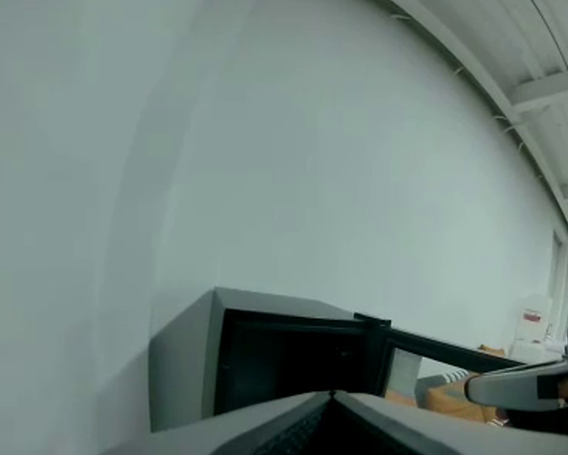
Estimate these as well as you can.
Of point (199, 336) and point (256, 154), which one is farther from the camera? Reply in plain English.
In this photo, of point (256, 154) and point (199, 336), the more distant one is point (256, 154).
Estimate the camera's range to point (233, 364). Reply in plain English.
The estimated depth of point (233, 364) from the camera is 0.412 m.
What's the distance to point (523, 264) from the camera position? Reply in plain English.
Point (523, 264) has a depth from the camera of 1.523 m.
what depth is point (289, 159) at
Reply in plain English.
The distance between the lens and point (289, 159) is 0.869 m.
Say the depth of point (370, 336). Reply in plain English.
From where the picture was taken, point (370, 336) is about 0.495 m away.
depth from camera for point (346, 267)
Reply in plain English.
From the lens, point (346, 267) is about 0.906 m away.
I need the actual distance from point (523, 264) to point (199, 336), not the on-screen one. Reply in plain English.
Measured in 3D, the distance from point (523, 264) to point (199, 336) is 2.681 m.
